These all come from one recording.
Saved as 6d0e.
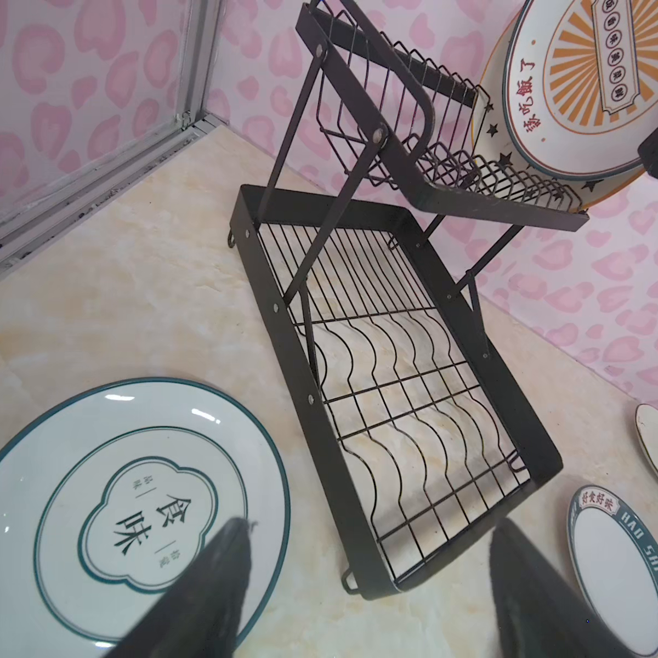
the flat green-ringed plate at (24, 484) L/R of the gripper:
left
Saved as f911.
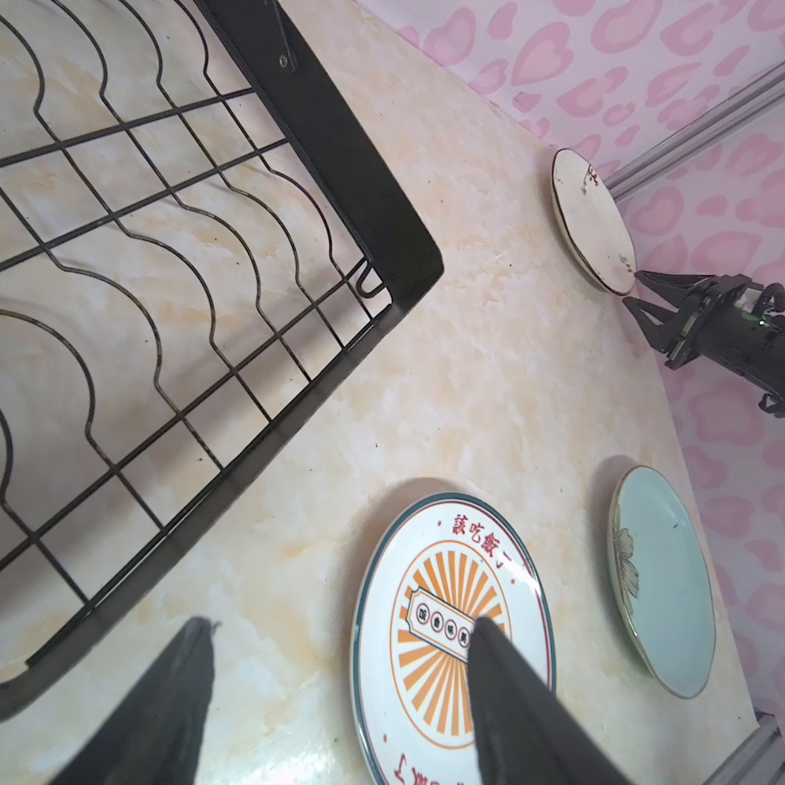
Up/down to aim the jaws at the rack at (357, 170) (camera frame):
up
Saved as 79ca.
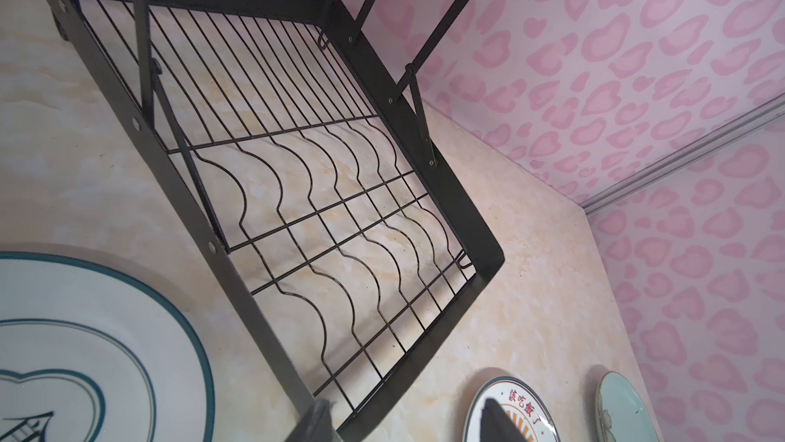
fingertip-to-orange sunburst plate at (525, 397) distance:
0.35 m
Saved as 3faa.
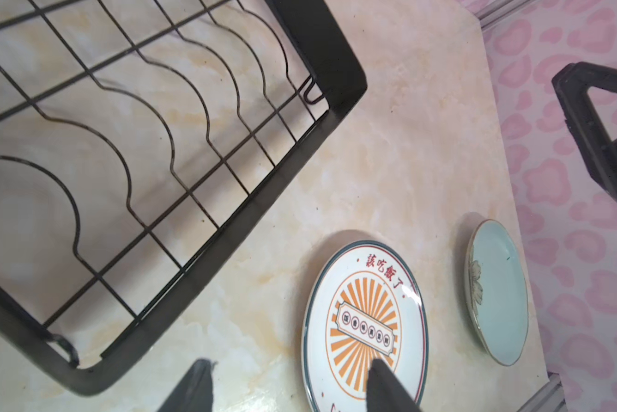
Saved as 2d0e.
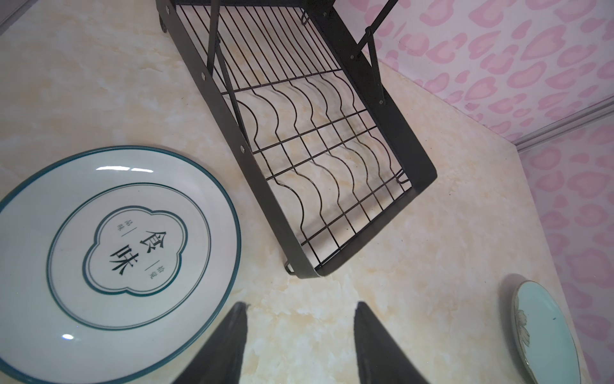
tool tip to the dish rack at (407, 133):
0.37 m
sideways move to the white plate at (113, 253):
left 0.18 m
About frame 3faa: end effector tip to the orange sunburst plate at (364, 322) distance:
0.25 m
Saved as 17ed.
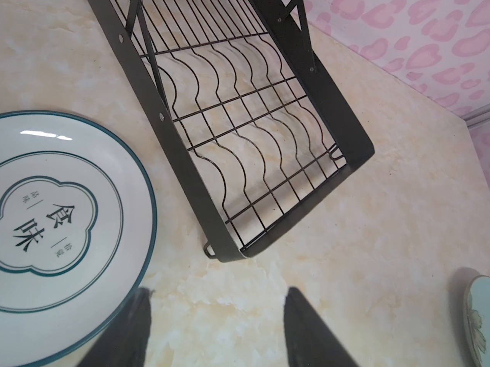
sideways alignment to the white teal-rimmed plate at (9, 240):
left 0.17 m
